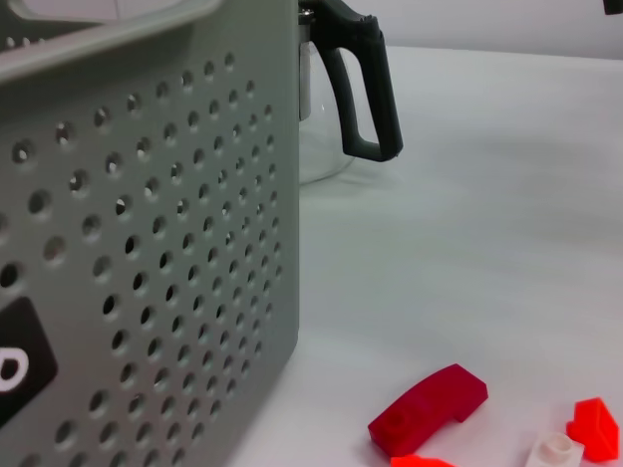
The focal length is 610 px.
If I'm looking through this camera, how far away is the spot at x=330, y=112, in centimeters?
53.3
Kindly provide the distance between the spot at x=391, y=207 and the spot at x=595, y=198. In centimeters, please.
13.0
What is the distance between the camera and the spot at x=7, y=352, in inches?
4.5
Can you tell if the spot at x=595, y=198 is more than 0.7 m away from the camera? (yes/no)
No
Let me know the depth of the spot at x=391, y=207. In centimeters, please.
39.4
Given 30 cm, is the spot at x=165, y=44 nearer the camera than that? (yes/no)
Yes
